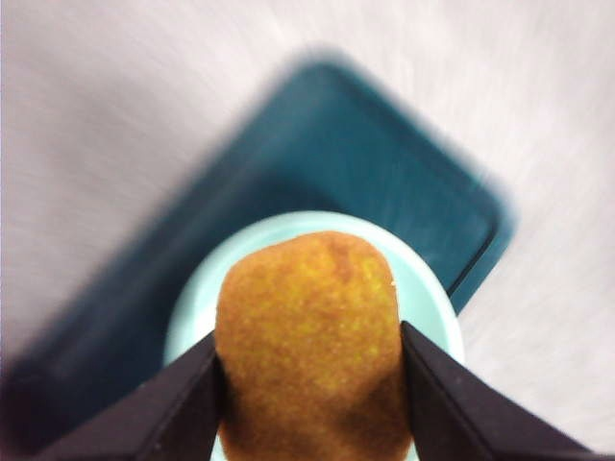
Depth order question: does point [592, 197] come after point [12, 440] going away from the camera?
Yes.

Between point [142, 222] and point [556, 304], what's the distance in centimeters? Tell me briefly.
approx 24.6 centimeters

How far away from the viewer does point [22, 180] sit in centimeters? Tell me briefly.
Estimated at 24.1 centimeters.

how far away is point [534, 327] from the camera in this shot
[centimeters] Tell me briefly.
Looks like 25.9 centimeters.

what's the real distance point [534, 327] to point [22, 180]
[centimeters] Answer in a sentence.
It's about 30.3 centimeters.

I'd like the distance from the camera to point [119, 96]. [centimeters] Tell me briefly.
Approximately 25.4 centimeters.

